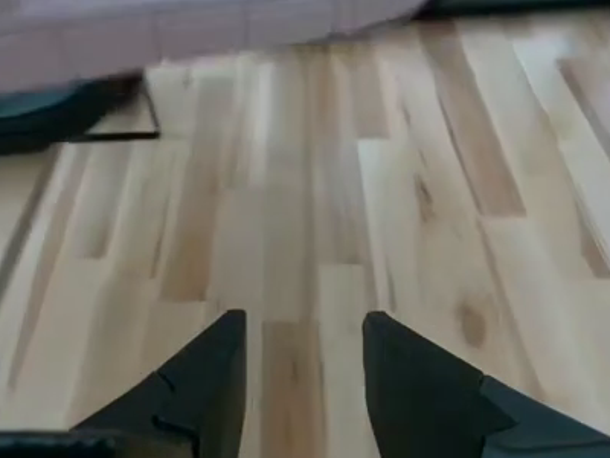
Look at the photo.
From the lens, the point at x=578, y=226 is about 42.4 cm away.
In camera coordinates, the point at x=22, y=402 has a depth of 33.4 cm.
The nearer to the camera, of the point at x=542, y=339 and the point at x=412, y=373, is the point at x=412, y=373.
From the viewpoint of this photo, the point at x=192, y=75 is 57.3 cm away.
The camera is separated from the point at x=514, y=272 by 39.7 cm.
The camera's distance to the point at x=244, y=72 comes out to 57.4 cm.
